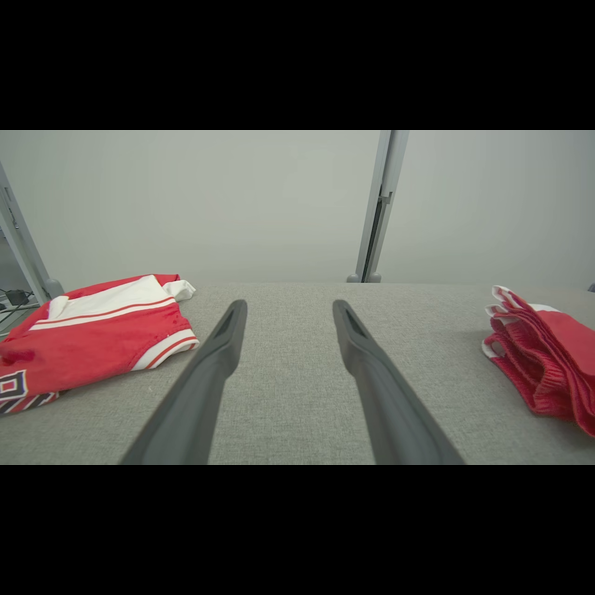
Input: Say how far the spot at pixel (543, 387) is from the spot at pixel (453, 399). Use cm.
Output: 7.3 cm
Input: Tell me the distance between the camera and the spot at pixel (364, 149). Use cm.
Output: 60.3 cm
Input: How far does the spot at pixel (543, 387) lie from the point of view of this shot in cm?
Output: 18.4 cm
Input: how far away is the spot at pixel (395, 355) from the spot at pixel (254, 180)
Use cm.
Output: 56.7 cm
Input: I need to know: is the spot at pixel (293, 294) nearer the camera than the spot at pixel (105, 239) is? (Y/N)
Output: Y
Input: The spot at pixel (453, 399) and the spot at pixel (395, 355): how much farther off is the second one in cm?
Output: 4.7 cm
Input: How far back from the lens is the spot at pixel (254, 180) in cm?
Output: 61.5 cm
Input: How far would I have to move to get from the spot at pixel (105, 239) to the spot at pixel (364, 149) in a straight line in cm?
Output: 77.6 cm
